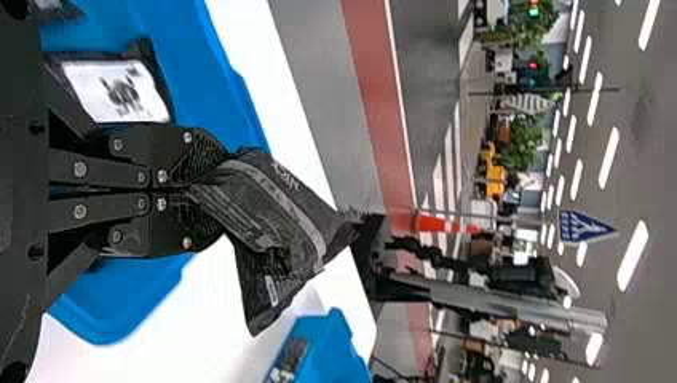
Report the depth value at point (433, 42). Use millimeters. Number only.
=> 4553
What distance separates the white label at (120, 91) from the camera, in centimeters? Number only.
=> 27.2
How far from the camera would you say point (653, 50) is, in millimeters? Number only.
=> 4759
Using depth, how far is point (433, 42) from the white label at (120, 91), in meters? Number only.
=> 4.889
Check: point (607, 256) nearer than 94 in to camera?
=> no
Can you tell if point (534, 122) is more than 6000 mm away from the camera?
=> yes
